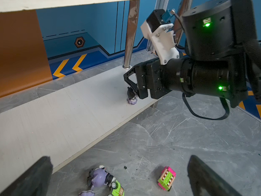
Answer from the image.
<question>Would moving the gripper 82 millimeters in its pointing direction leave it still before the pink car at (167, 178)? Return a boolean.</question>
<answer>True</answer>
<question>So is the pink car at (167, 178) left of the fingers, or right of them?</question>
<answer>right</answer>
